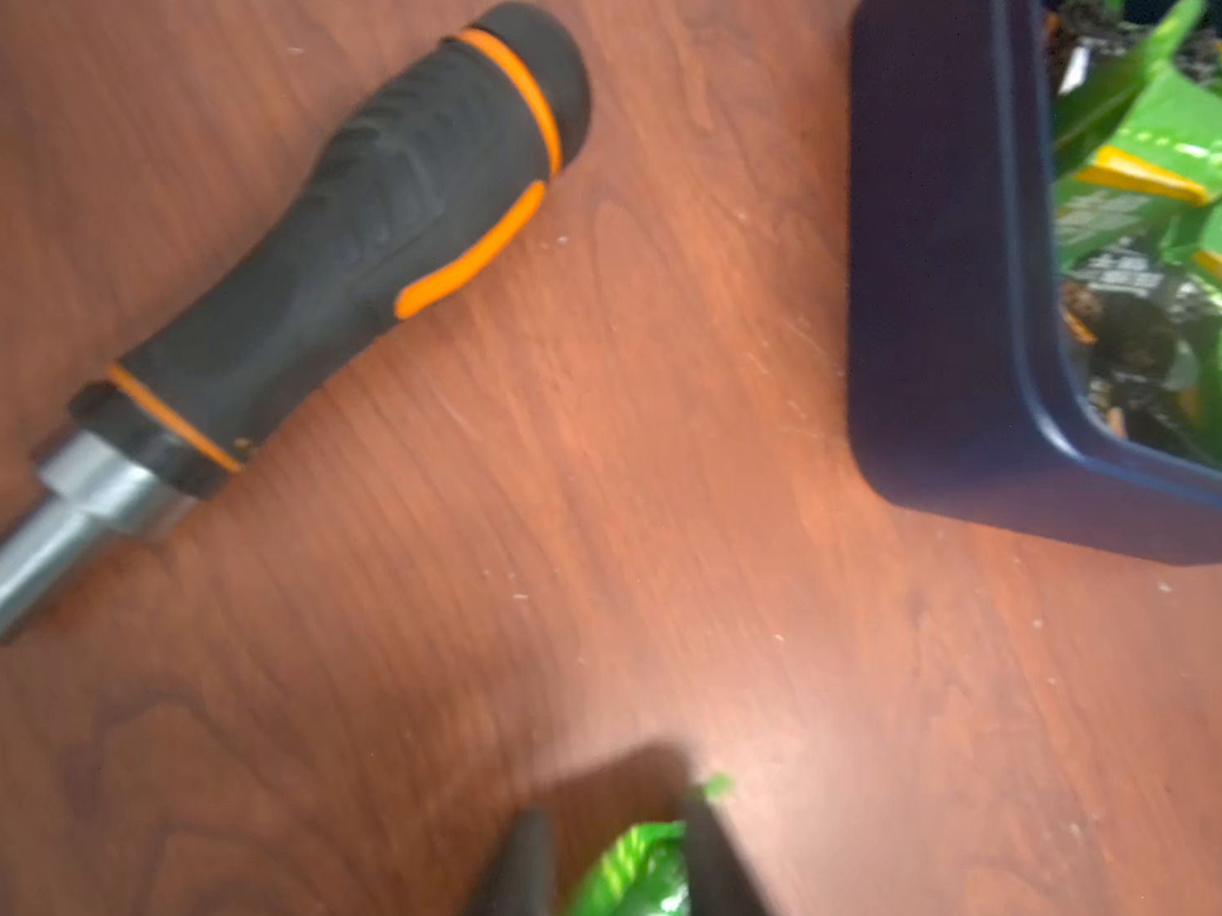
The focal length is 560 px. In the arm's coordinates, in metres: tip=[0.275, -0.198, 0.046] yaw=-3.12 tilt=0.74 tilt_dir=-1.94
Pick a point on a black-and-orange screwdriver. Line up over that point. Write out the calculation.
Black-and-orange screwdriver: at (440, 163)
Where the gripper would land: (568, 776)
Gap right in the picture: about -0.037 m
Gap up in the picture: about 0.112 m
Picture right, in the arm's axes = (cos(yaw), sin(yaw)) = (cos(-3.12), sin(-3.12)) = (-1.000, -0.022)
Picture up, in the arm's axes = (-sin(yaw), cos(yaw)) = (0.022, -1.000)
Move = gap right * picture right + gap up * picture up = -0.037 * (-1.000, -0.022) + 0.112 * (0.022, -1.000) = (0.039, -0.111) m
Goal = tip + move = (0.275, -0.198) + (0.039, -0.111) = (0.314, -0.309) m
Distance to move = sqrt(0.039^2 + (-0.111)^2) = 0.118 m
Lined up to begin with (within 0.02 m)? 0.118 >= 0.02, so no
